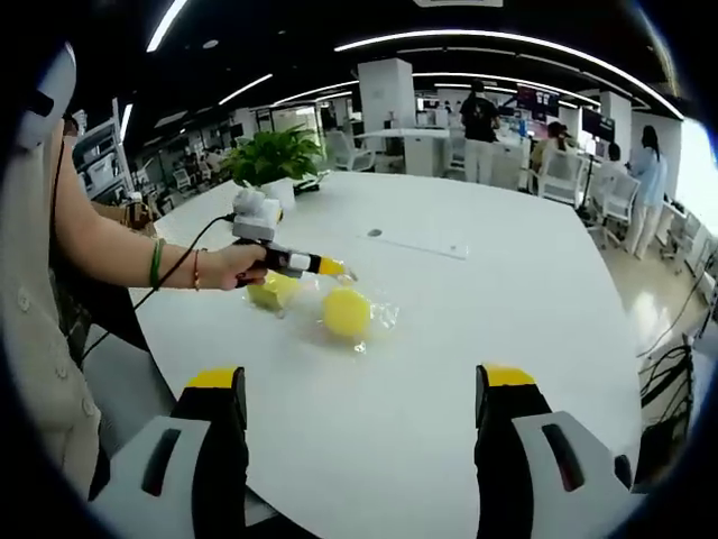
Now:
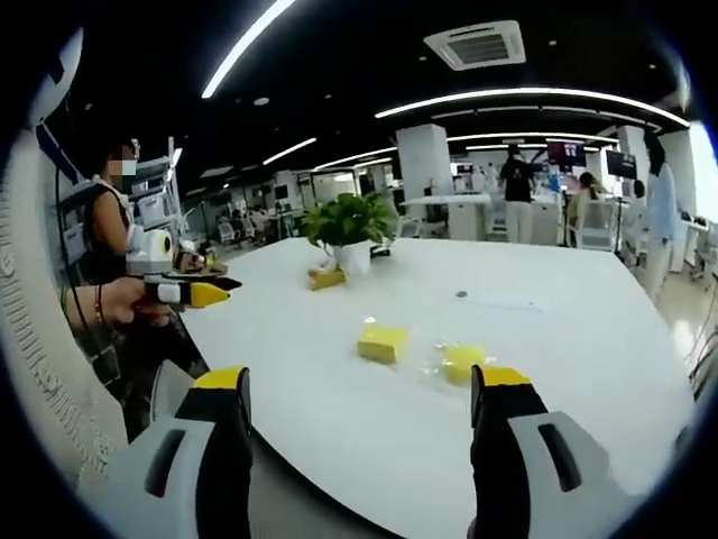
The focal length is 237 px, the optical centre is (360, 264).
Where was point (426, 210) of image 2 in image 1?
[385, 143]
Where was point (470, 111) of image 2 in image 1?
[439, 49]
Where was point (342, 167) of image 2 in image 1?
[303, 101]
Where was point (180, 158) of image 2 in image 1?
[131, 114]
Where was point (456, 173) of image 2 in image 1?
[421, 108]
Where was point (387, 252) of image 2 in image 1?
[316, 187]
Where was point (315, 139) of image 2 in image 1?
[272, 75]
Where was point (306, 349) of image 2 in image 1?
[214, 296]
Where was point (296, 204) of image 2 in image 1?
hidden
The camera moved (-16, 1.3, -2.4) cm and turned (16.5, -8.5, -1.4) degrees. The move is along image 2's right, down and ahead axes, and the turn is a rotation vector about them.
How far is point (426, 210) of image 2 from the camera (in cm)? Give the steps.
Match in image 1: (385, 143)
Lens distortion: too large to triangulate
Depth by eye: about 446.4 cm
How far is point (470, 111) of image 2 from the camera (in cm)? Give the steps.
Match in image 1: (439, 49)
Lens distortion: too large to triangulate
Depth by eye: about 412.0 cm
